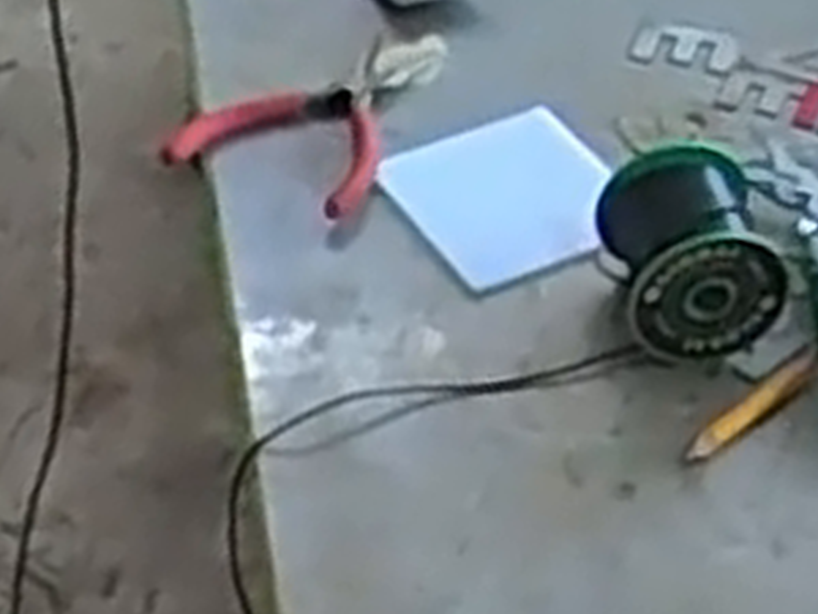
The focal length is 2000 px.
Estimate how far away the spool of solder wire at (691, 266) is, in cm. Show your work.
Opposite edges: (648, 149), (732, 356)
True size across the view ≈ 10.0 cm
Size in the image = √((732 - 648)² + (356 - 149)²) = 223 px
Depth = focal length · true size / size in the image = 2000 · 10.0 / 223 = 89.7 cm
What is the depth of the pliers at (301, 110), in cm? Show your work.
Opposite edges: (158, 155), (447, 48)
True size across the view ≈ 15.6 cm
Size in the image = √((447 - 158)² + (155 - 48)²) = 308 px
Depth = focal length · true size / size in the image = 2000 · 15.6 / 308 = 101.3 cm
